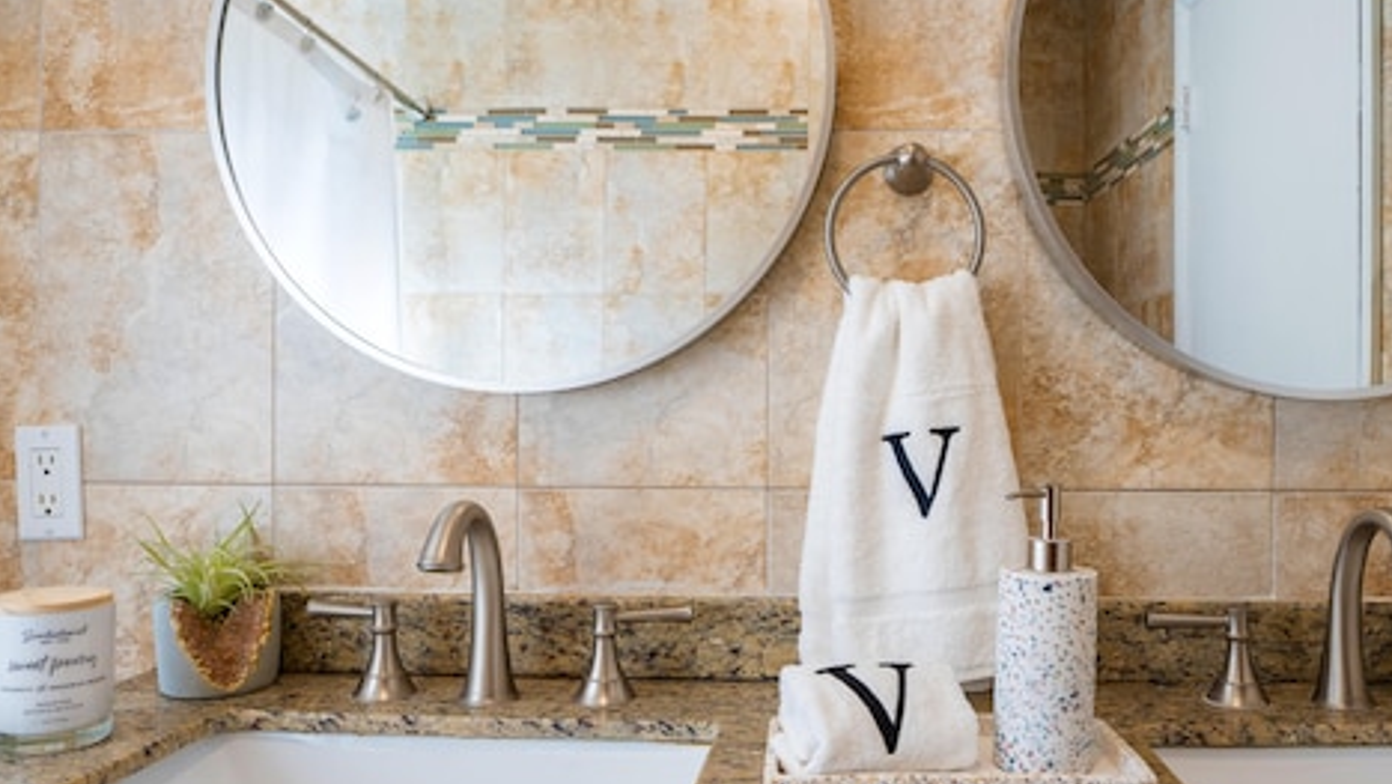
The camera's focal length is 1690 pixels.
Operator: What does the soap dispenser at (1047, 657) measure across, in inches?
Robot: 2.8 in.
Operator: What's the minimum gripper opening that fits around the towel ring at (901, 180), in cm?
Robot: 13.6 cm.
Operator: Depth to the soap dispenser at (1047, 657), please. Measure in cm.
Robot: 127.9 cm.
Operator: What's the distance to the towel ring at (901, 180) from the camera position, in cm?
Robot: 158.4 cm.
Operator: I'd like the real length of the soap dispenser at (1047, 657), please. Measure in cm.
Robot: 21.4 cm.
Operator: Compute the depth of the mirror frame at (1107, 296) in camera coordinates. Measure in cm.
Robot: 157.4 cm.
